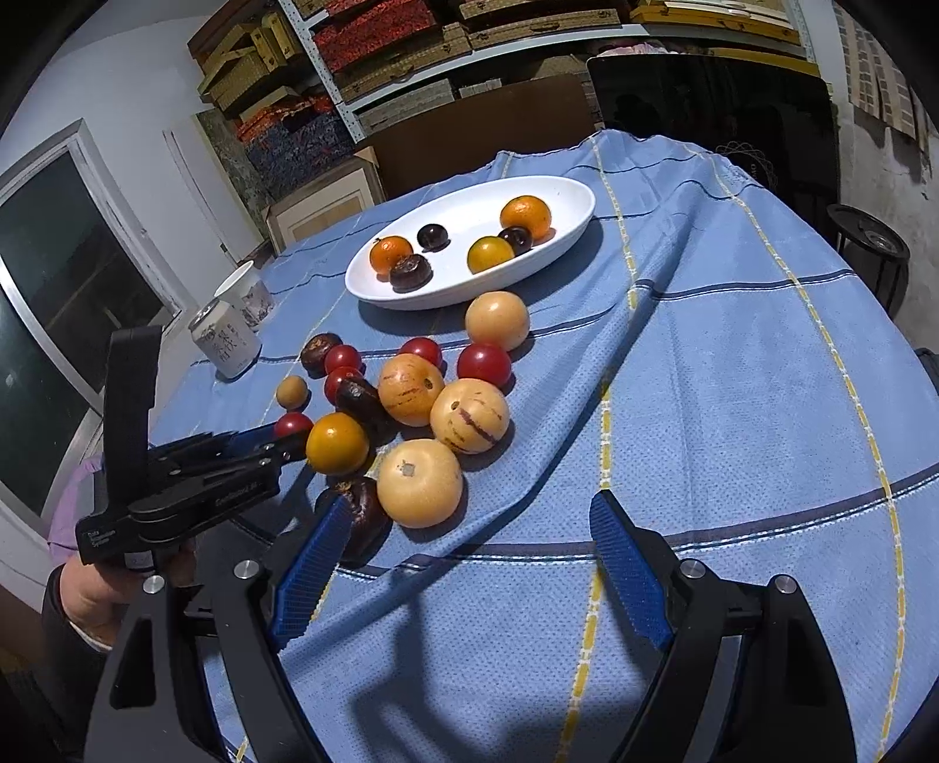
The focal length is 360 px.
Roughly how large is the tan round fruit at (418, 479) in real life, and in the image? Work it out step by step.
True size ≈ 4.3 cm
Edge pixels: (415, 439), (423, 527)
Size in the image = √((423 - 415)² + (527 - 439)²) = 88 px
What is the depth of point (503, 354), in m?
0.207
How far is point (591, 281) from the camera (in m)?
0.253
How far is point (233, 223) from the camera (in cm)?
126.7
